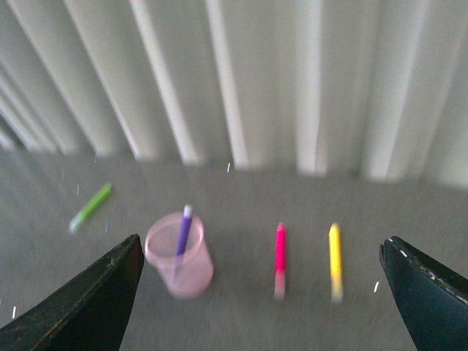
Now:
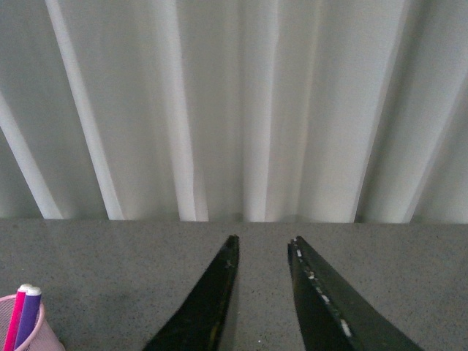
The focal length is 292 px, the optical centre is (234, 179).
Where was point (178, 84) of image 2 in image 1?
[312, 39]
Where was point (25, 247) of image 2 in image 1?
[173, 184]
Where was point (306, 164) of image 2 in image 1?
[445, 120]
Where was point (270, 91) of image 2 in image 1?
[414, 39]
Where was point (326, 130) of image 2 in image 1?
out of view
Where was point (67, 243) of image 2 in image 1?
[204, 184]
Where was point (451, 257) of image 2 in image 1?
out of view
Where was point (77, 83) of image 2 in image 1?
[220, 44]
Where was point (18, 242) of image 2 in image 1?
[168, 180]
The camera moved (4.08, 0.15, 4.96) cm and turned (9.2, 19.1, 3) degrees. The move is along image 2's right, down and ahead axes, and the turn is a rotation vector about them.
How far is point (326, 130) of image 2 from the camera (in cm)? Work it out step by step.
Match in image 1: out of view, so can't triangulate
Depth by eye ≈ 52.7 cm
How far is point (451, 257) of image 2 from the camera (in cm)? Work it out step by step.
Match in image 1: out of view, so can't triangulate
Depth by eye ≈ 52.0 cm
